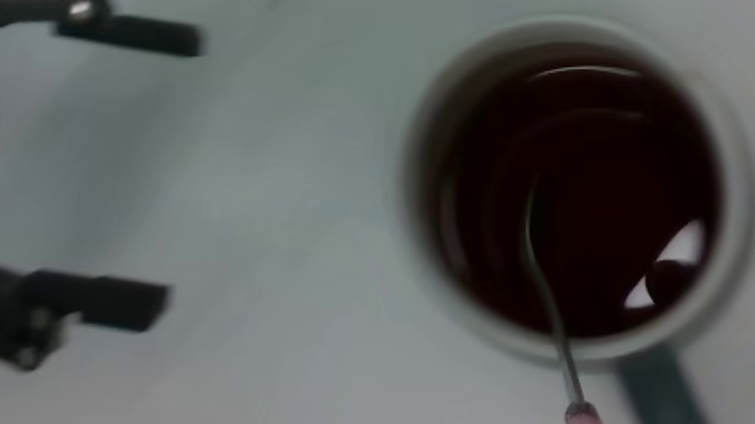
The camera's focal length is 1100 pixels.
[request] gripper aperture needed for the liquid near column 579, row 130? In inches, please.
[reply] 3.2 inches.
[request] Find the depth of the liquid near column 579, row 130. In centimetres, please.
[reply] 33.0 centimetres.
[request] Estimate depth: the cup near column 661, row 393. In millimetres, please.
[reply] 314 millimetres.
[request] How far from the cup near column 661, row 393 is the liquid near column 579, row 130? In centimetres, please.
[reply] 7.8 centimetres.
